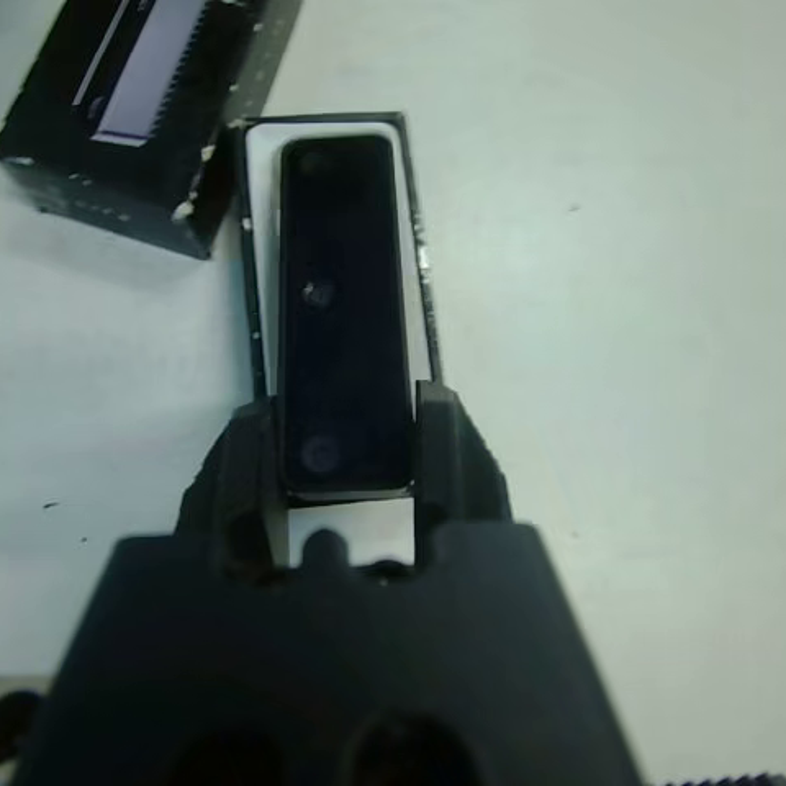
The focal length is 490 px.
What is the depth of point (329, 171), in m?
0.12
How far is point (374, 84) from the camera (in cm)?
16.4
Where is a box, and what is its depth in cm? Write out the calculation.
Position in the image: (113, 138)
Endpoints: (37, 57), (228, 126)
Size in pixels = sqrt((228 - 37)^2 + (126 - 57)^2) = 203 px
Real size: about 5.5 cm
Distance from the camera = focal length * real size / size in pixels = 490 * 5.5 / 203 = 13.3 cm
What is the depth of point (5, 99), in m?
0.15
